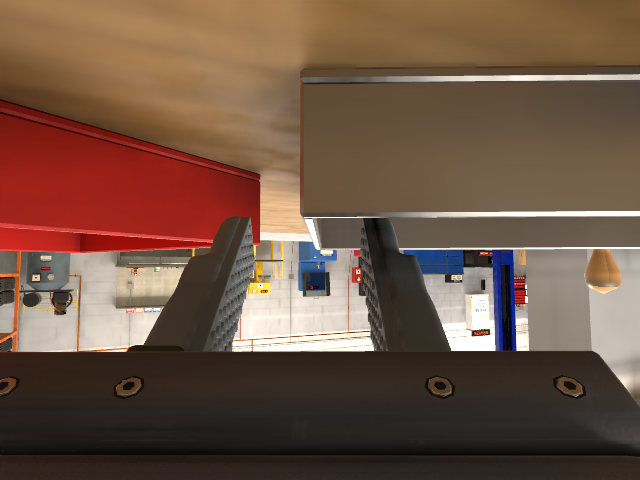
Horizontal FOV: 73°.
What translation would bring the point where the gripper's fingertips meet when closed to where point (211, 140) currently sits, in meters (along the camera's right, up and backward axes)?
(-0.040, 0.041, -0.014)

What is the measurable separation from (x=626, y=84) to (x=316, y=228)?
0.314 feet

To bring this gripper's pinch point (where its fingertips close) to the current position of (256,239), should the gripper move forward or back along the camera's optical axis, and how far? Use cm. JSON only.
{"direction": "forward", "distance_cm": 6.9}

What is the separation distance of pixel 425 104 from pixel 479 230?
0.19 m

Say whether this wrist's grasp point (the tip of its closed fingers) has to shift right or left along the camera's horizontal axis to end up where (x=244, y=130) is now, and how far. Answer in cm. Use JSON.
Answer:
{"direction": "left", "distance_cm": 2.4}

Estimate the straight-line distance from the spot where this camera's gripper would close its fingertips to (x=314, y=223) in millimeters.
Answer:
35

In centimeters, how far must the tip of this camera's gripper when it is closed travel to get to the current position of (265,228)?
38.9

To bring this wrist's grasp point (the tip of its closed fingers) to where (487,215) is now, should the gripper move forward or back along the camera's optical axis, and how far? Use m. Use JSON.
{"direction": "back", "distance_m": 0.053}

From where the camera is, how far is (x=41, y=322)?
24.057 feet

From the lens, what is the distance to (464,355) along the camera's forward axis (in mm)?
75

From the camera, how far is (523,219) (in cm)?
28.6

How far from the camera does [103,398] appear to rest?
0.07 meters

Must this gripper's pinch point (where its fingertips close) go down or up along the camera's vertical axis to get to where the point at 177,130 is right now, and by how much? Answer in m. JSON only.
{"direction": "up", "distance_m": 0.042}

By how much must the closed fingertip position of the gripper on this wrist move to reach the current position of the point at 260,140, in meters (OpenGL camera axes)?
(-0.020, 0.041, -0.014)

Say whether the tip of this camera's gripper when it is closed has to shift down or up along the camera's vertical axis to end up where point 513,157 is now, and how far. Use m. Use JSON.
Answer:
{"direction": "up", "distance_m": 0.021}

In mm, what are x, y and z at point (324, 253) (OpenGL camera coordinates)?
(91, -274, -8709)

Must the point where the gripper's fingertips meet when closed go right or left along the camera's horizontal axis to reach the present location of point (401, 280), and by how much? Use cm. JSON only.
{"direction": "right", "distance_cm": 2.7}

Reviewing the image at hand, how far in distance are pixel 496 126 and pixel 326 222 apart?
0.595 feet

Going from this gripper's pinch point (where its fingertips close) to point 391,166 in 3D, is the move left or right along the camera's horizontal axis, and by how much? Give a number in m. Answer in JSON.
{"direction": "right", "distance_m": 0.023}

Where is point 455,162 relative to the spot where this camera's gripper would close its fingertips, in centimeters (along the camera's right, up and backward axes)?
(4.0, 2.0, 5.3)
